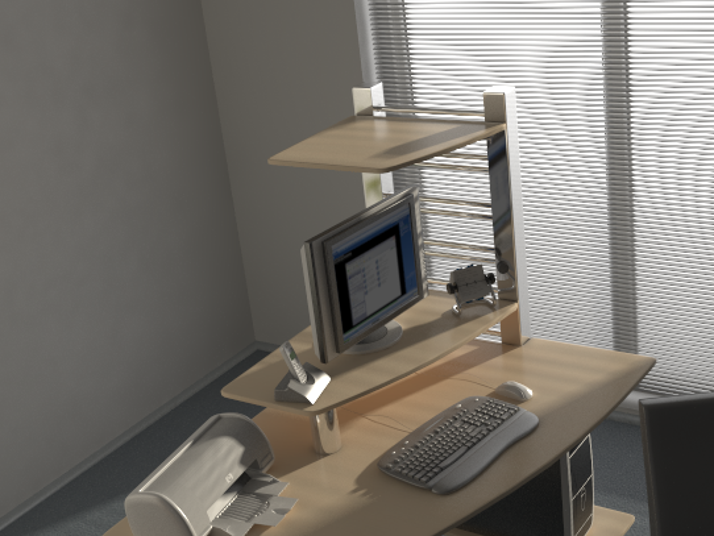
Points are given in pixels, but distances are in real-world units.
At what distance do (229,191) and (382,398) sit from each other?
2.10 meters

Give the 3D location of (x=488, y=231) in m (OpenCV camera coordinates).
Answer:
(0.54, -0.15, 4.80)

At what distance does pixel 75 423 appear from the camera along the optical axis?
474 cm

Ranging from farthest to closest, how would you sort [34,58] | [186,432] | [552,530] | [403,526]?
[186,432] > [34,58] > [552,530] > [403,526]

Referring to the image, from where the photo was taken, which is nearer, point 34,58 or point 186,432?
point 34,58

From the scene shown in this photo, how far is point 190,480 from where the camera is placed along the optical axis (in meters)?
2.96

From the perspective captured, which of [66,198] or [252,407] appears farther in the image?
[252,407]

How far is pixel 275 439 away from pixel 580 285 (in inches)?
68.3

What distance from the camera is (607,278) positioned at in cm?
458

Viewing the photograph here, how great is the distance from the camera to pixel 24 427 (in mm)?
4507

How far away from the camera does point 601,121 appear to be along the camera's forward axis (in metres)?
4.33

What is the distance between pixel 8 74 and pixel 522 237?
6.49 ft

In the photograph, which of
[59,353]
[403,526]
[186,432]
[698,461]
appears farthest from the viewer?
[186,432]

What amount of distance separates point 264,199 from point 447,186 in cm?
92

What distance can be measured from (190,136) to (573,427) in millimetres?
2492

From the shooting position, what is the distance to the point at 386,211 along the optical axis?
11.3ft

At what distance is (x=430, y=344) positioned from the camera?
349 centimetres

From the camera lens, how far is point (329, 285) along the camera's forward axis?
10.8ft

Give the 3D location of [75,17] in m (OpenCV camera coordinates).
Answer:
(-1.09, -0.97, 4.48)

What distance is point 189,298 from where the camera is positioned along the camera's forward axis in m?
5.23

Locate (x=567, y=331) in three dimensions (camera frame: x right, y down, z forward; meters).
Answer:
(0.85, 0.26, 4.78)

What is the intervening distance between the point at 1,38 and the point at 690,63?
96.3 inches

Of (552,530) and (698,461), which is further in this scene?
(552,530)
